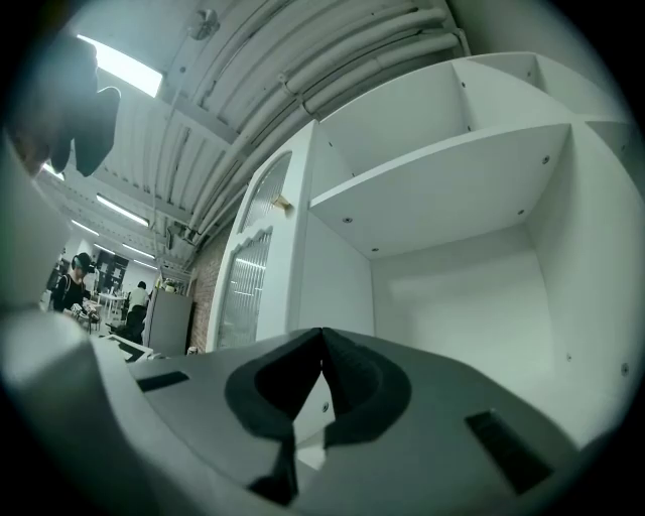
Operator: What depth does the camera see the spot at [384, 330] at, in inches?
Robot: around 12 inches
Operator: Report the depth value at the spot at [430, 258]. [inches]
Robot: around 11 inches
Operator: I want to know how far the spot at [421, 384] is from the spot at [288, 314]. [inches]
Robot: around 5 inches
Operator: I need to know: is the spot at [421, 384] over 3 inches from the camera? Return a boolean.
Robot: false
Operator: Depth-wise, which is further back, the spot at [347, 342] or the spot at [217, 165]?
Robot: the spot at [217, 165]
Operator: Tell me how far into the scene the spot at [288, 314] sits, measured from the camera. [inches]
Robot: around 6 inches
